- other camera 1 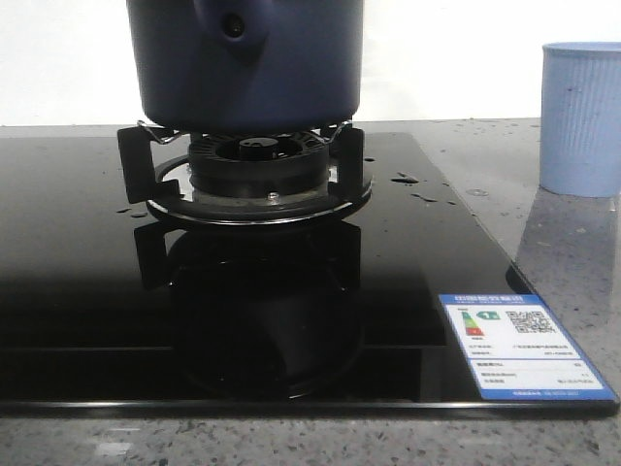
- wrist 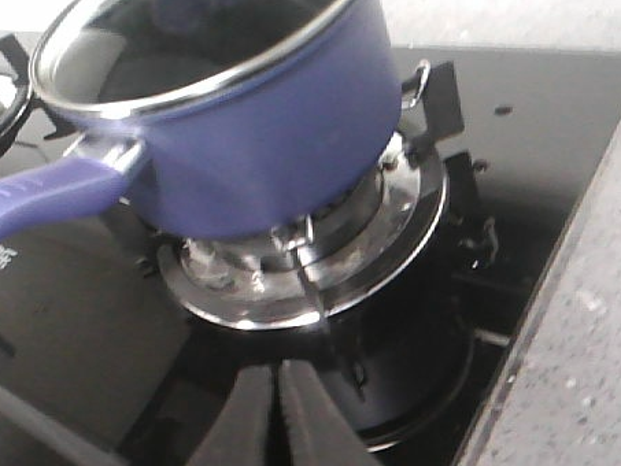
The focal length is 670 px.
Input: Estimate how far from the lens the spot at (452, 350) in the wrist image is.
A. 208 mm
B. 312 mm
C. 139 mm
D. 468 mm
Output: B. 312 mm
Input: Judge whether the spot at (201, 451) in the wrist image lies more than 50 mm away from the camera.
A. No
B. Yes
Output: B. Yes
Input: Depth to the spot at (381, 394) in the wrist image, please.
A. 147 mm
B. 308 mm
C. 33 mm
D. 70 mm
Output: B. 308 mm
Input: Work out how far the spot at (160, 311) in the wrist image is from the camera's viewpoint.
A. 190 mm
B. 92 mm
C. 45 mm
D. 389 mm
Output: D. 389 mm
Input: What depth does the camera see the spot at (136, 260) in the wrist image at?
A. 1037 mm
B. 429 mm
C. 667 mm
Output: B. 429 mm
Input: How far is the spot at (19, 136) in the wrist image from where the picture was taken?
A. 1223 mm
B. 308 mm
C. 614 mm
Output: C. 614 mm
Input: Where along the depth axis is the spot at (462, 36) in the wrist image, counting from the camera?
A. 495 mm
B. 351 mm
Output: A. 495 mm
